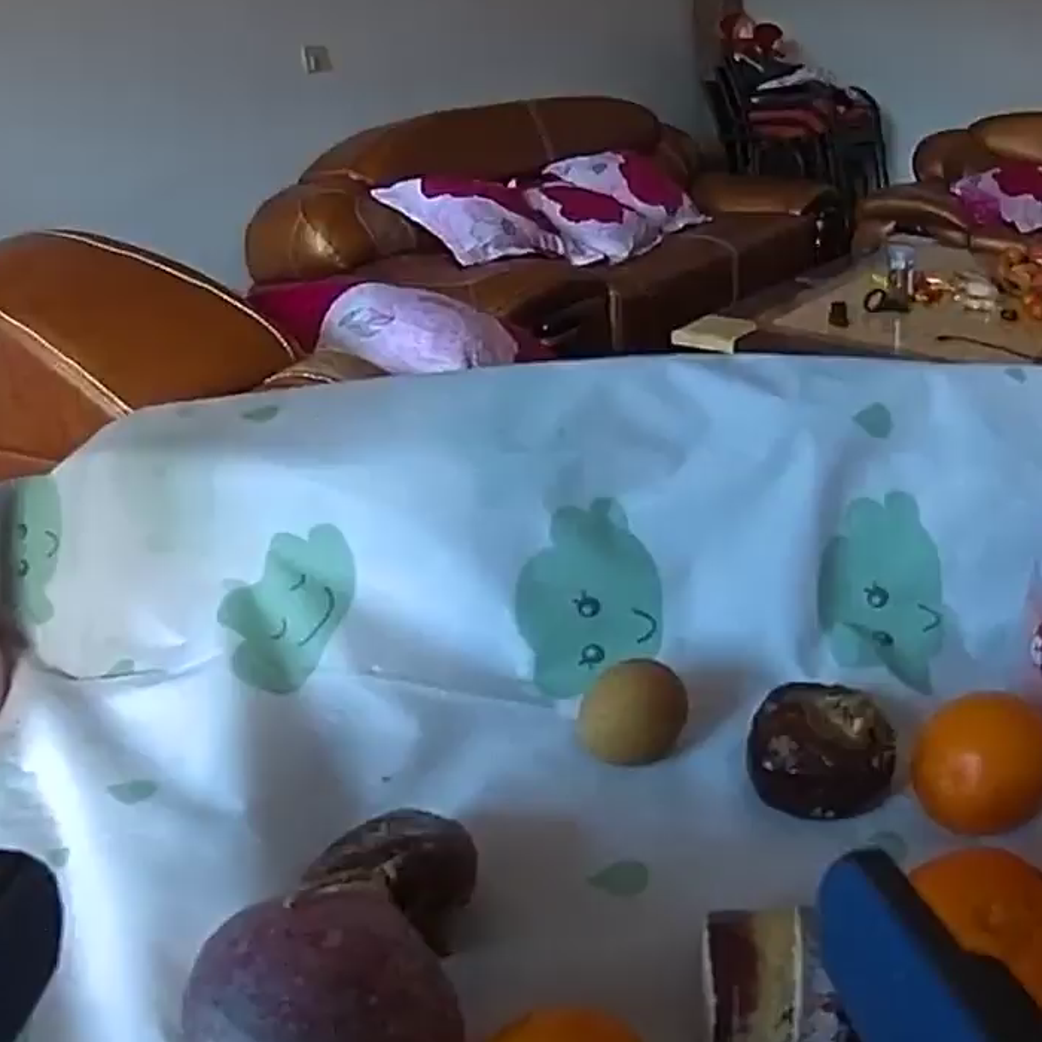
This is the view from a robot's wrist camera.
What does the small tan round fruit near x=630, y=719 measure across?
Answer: 27 millimeters.
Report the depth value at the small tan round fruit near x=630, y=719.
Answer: 225 millimeters.
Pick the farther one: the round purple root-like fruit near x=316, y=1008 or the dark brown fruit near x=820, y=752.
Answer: The dark brown fruit.
